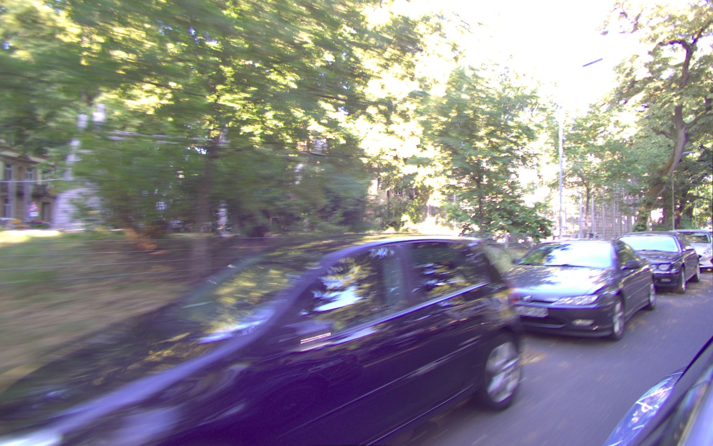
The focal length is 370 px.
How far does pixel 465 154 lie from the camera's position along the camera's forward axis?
9914 millimetres

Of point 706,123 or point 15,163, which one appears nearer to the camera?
point 706,123

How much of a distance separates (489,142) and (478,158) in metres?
0.72

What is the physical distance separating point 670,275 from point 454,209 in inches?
407

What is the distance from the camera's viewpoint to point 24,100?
5328mm

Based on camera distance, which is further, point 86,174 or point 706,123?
point 706,123

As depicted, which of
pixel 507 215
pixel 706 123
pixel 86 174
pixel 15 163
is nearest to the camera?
pixel 86 174

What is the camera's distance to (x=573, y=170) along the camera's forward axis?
1729 centimetres

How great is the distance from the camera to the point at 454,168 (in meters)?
10.3

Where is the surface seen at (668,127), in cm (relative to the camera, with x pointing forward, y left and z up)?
(2111, -1817, 504)

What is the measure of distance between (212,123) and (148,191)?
241 cm

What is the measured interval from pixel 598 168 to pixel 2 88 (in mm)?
19574

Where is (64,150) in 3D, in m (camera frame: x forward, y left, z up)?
(7.52, 5.85, 1.33)

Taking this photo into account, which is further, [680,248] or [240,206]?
[680,248]

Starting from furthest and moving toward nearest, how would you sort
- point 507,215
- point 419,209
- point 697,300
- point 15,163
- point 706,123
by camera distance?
point 15,163
point 419,209
point 706,123
point 507,215
point 697,300

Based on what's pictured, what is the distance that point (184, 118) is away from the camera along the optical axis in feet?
18.1

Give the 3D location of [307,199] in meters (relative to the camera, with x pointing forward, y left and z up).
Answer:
(5.84, 0.70, 0.30)

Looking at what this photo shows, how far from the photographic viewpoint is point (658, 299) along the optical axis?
7505 mm

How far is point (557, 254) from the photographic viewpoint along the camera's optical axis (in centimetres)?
707

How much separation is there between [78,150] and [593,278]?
965 centimetres

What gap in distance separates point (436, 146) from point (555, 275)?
26.5ft

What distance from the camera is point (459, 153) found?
32.9ft

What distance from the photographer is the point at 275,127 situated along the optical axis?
5.34 meters
